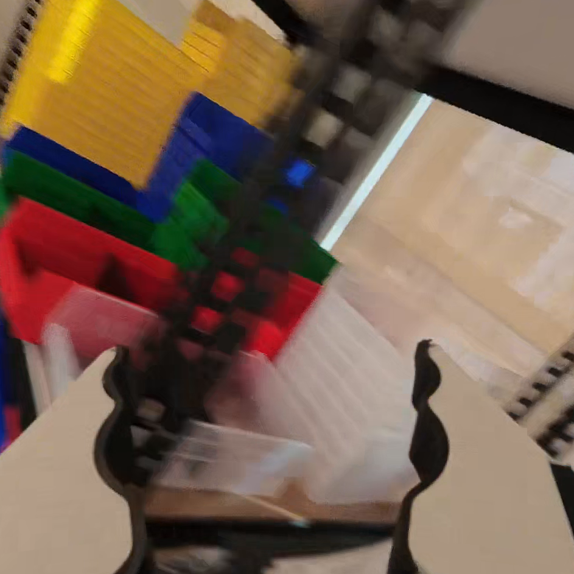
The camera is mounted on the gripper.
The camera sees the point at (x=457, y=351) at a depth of 61.3 cm.
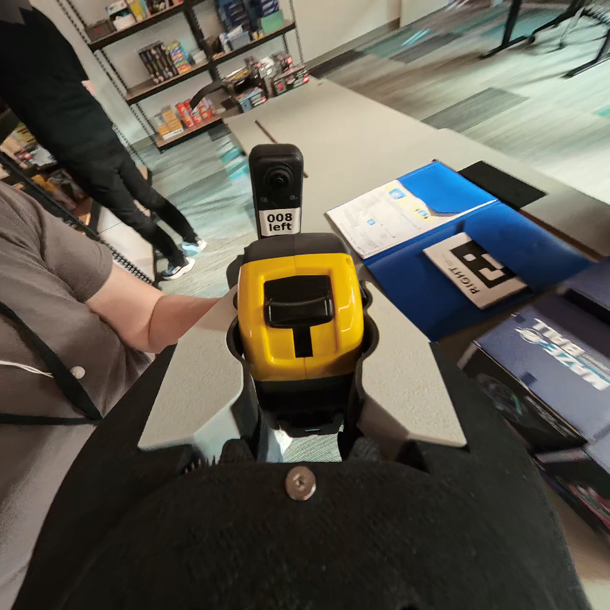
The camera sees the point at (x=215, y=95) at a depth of 227.4 cm.
